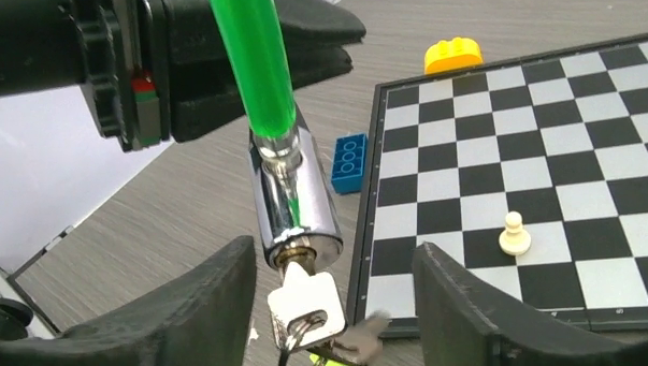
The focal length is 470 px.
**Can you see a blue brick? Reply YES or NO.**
YES.

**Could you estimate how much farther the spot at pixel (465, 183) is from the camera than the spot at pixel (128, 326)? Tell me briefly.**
Roughly 30.5 centimeters.

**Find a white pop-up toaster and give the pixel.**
This image doesn't seem to have a white pop-up toaster in it.

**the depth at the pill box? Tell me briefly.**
No pill box in view, so I can't say.

